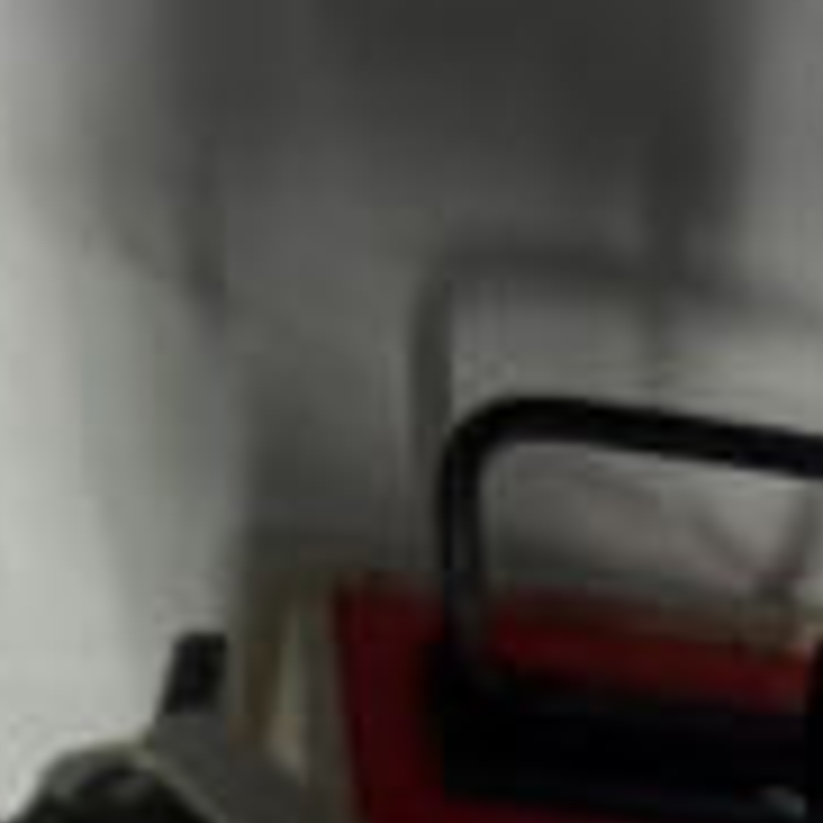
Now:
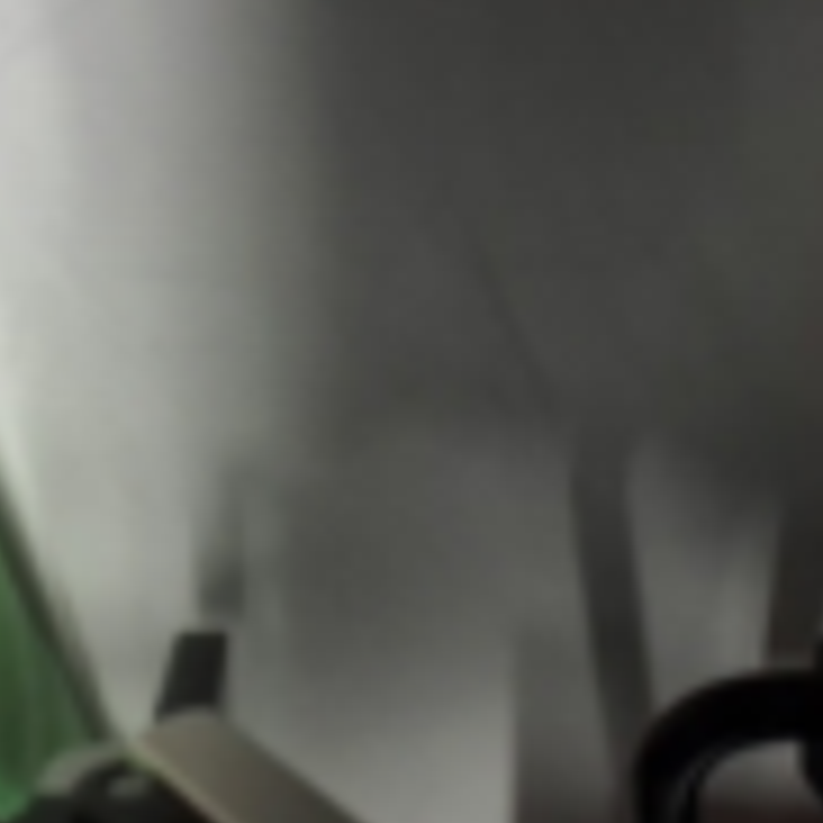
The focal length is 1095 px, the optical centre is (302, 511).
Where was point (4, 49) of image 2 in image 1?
out of view
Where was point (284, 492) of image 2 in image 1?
out of view
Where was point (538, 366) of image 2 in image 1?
out of view
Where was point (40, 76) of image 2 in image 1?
out of view
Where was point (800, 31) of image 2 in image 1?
out of view
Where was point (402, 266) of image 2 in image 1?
out of view
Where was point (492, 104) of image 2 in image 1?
out of view
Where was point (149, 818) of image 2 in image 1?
on the gripper
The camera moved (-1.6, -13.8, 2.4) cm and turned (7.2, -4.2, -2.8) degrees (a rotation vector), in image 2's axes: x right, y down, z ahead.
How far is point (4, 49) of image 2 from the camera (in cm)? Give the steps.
In image 1: out of view, so can't triangulate
Depth by eye ≈ 14.9 cm
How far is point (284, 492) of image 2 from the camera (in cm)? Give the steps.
In image 1: out of view, so can't triangulate
Depth by eye ≈ 16.7 cm
